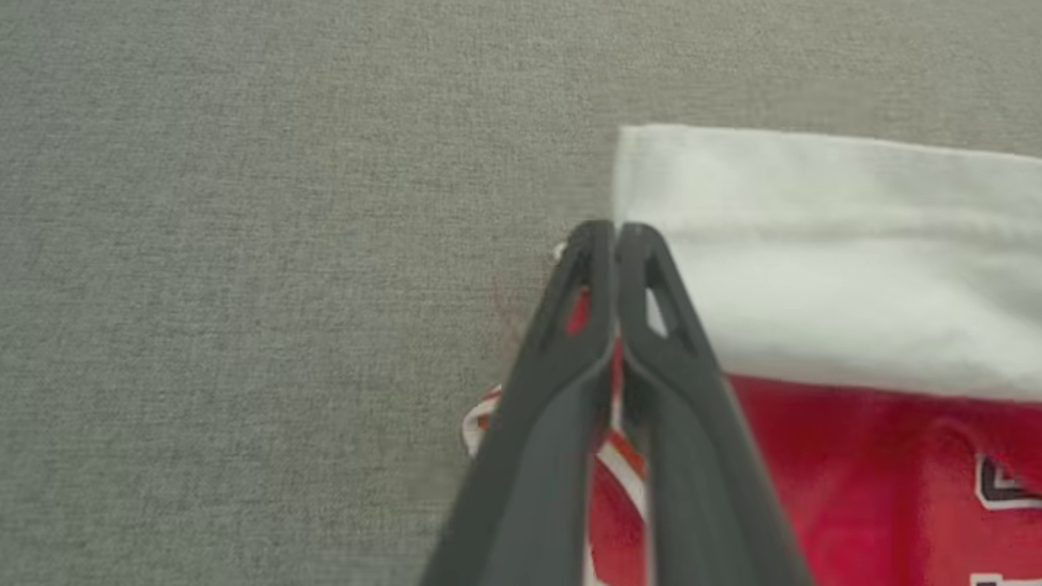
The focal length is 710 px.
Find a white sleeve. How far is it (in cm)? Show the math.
Location: (943, 260)
Opposite edges: (931, 394), (954, 148)
Size in the image = sqrt((954 - 931)^2 + (394 - 148)^2) = 247 px
True size: about 4.8 cm
Depth = focal length * true size / size in the image = 710 * 4.8 / 247 = 13.8 cm
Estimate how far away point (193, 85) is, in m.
0.239
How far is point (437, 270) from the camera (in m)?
0.210
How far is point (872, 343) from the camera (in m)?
0.132
